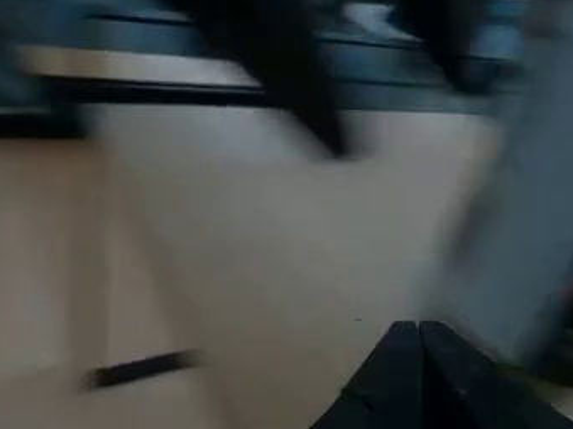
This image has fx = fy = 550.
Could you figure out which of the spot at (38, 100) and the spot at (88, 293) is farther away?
spot at (38, 100)
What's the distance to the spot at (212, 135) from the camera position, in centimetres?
52.8
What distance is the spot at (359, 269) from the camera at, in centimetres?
40.5
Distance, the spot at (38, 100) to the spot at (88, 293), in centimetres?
19.9
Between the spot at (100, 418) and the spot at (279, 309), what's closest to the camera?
spot at (100, 418)
